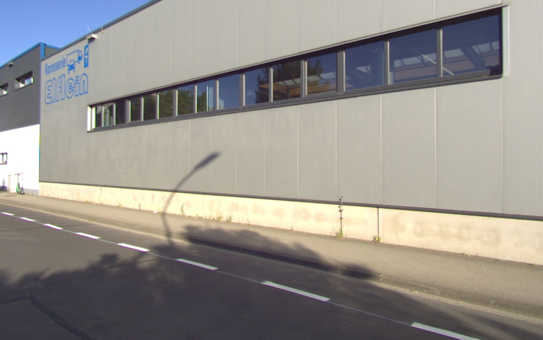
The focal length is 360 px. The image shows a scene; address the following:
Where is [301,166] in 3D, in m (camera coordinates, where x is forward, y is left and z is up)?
(8.62, -0.69, 0.07)

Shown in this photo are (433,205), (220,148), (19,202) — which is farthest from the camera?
(19,202)

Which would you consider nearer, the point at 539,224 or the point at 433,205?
the point at 539,224

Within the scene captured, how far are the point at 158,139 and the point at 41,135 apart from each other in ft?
34.9

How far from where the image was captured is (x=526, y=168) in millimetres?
6152

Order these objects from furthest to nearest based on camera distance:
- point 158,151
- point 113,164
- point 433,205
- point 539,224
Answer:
point 113,164 → point 158,151 → point 433,205 → point 539,224

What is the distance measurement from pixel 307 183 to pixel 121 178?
818 centimetres

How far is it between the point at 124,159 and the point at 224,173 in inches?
207

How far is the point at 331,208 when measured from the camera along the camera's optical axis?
26.8ft

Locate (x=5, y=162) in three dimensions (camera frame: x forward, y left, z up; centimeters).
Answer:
(2335, 1852, 50)

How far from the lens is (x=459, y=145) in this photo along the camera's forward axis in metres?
6.69

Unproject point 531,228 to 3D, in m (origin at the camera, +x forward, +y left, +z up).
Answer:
(6.12, -4.09, -0.89)

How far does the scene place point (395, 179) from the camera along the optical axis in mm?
7340

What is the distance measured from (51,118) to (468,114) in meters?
18.5

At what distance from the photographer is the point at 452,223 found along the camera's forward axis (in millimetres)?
6784

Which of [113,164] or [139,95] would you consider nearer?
[139,95]

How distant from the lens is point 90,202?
14.9m

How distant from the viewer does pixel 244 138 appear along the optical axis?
9654 mm

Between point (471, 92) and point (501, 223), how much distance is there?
7.27ft

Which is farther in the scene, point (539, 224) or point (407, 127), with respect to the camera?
point (407, 127)

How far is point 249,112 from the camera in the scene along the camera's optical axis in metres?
9.55

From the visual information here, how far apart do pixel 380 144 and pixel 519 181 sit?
2.32 metres

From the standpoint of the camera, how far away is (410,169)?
7.16 metres
